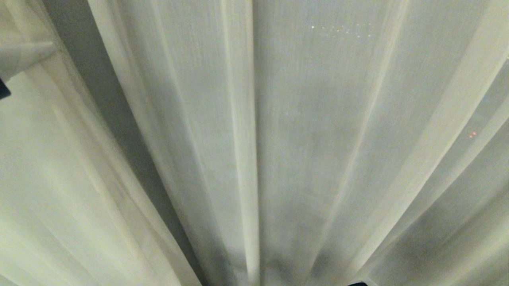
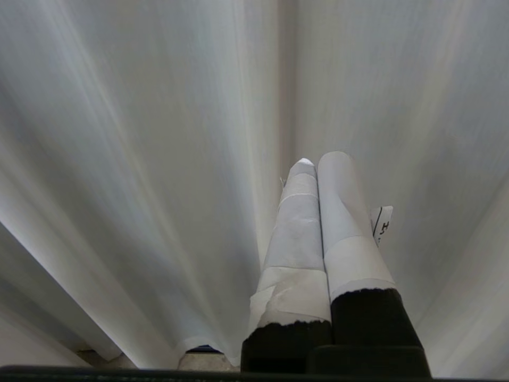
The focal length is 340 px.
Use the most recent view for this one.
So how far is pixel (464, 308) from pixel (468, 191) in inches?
9.3 inches.
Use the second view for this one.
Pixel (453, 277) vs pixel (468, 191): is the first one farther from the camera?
Yes.
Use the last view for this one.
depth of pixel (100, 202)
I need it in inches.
18.3 inches.
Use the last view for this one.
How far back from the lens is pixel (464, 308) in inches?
19.8 inches.
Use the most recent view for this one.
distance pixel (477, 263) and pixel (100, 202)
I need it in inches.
20.2 inches.
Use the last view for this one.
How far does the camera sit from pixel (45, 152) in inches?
16.6 inches.
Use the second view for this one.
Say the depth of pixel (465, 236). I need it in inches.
16.8 inches.
